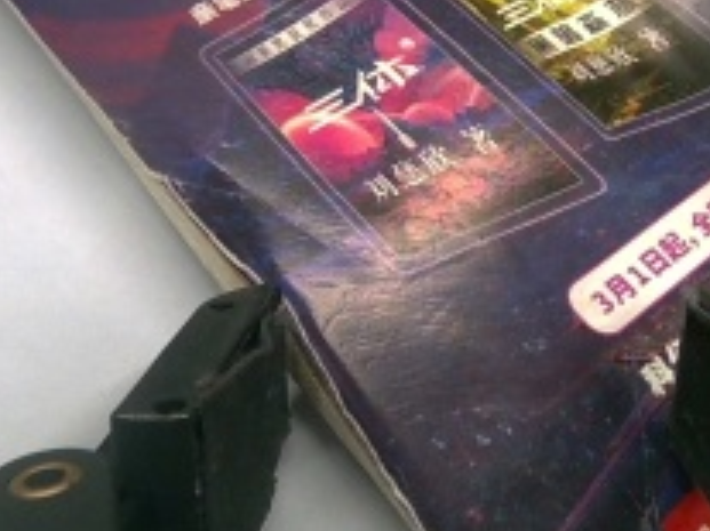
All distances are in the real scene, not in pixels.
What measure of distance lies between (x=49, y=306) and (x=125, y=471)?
5.7 centimetres

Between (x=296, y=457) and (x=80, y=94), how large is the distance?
70mm

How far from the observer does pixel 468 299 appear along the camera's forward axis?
0.112 m

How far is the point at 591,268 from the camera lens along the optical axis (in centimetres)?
11.7

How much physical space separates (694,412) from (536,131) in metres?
0.063

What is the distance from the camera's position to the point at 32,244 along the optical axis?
122mm

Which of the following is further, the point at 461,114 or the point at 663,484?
the point at 461,114

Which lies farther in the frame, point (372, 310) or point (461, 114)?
point (461, 114)

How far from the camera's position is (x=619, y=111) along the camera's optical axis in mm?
136

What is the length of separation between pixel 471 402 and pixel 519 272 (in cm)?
2.4

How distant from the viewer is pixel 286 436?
10.3 centimetres

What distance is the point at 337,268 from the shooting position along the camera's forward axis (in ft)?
0.370

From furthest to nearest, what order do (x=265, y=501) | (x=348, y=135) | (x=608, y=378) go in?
(x=348, y=135)
(x=608, y=378)
(x=265, y=501)

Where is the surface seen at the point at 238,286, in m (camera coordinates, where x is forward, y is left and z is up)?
(0.113, 0.017, -0.003)

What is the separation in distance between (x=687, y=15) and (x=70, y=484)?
0.479 feet

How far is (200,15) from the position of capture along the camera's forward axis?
0.140 meters

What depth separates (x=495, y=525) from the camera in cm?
9.3

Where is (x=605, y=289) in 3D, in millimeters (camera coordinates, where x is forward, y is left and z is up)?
(115, -39, -4)

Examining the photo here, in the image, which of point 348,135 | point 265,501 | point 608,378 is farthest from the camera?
point 348,135

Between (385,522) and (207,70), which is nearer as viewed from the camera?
(385,522)

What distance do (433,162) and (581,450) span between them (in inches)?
2.10

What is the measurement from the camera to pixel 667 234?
0.121 metres

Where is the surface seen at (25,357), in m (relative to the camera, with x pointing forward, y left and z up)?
(0.112, 0.048, -0.014)
